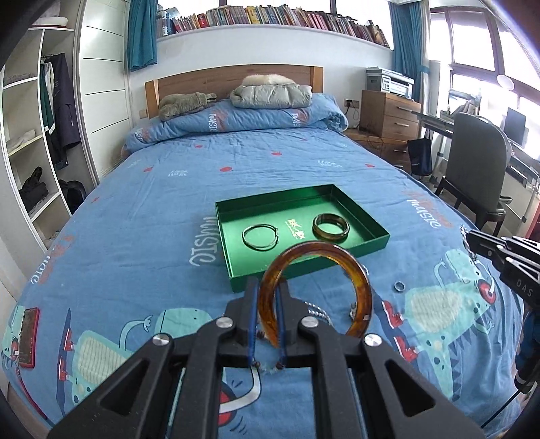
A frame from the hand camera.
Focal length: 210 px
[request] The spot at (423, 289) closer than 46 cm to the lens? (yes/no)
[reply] Yes.
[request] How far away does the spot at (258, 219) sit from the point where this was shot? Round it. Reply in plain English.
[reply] From where the picture was taken, the spot at (258, 219) is about 44 cm away.
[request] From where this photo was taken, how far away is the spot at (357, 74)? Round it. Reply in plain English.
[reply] The camera is separated from the spot at (357, 74) by 147 cm.
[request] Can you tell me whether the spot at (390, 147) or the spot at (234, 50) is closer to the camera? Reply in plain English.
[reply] The nearer to the camera, of the spot at (390, 147) and the spot at (234, 50), is the spot at (234, 50).
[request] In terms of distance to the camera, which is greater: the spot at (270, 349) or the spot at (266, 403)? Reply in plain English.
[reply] Comparing the spot at (270, 349) with the spot at (266, 403), the object at greater depth is the spot at (270, 349).
